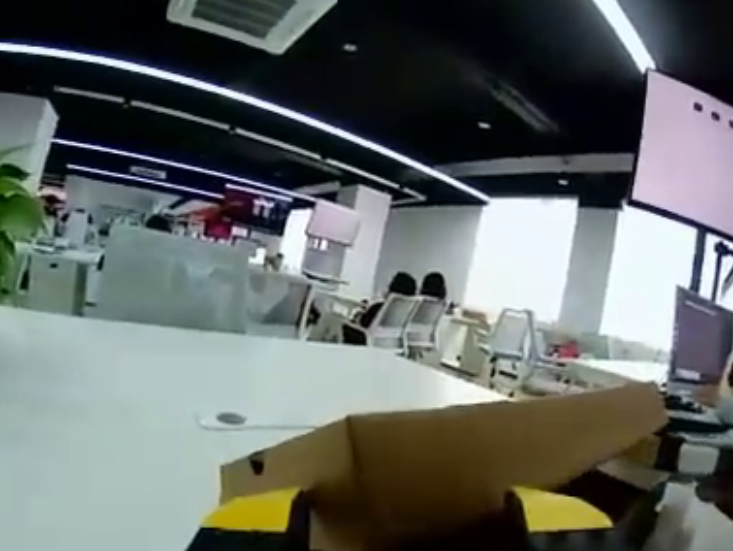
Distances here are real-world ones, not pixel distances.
[request] how far the point at (x=619, y=175) from the point at (x=540, y=383)
[reply] 2.94m
[request] What's the distance to the point at (x=460, y=433) from the camera position?
[reply] 0.12m
[request] does the point at (x=586, y=169) exceed 9m in distance from the camera
[reply] no
[request] Depth check: is the point at (x=536, y=524) in front of the point at (x=253, y=212) from the camera's point of view?
[reply] yes
[request] At what distance from the camera does the point at (x=540, y=383) appear?
[reply] 2.71m
[request] Tell me how far it is between the point at (x=586, y=169) and the point at (x=460, y=433).
[reply] 4.84m
[request] Camera distance of the point at (x=619, y=175)?
[reply] 4.04m
[request] Find the depth of the point at (x=276, y=276).
[reply] 2.40m
